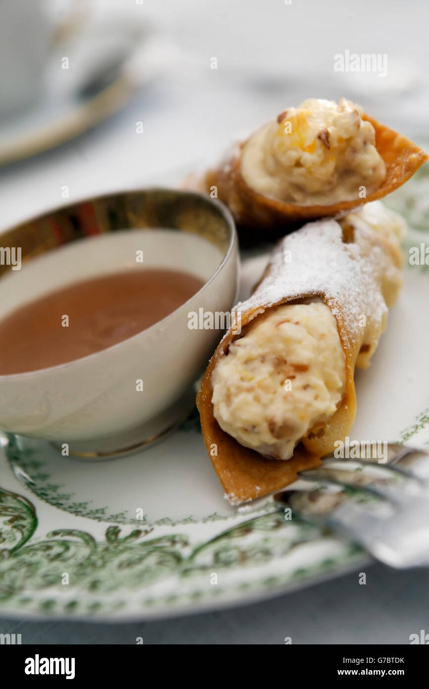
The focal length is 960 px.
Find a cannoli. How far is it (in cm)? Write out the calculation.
Location: (300, 352)
Edges: (226, 494), (377, 203)
Size in pixels = √((377 - 226)² + (494 - 203)²) = 328 px
True size ≈ 8.0 cm
Depth = focal length · true size / size in pixels = 960 · 8.0 / 328 = 23.4 cm
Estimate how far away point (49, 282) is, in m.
0.303
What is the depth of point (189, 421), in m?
0.268
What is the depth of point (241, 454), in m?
0.237
